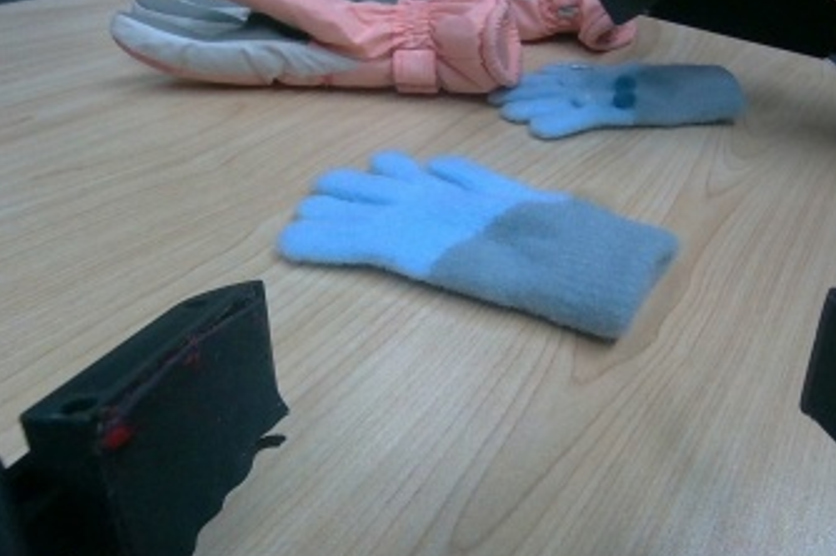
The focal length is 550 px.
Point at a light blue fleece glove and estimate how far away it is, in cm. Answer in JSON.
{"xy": [501, 241], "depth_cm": 18.6}
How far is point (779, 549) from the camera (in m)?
0.126
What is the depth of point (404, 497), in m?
0.130
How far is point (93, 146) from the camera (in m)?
0.240
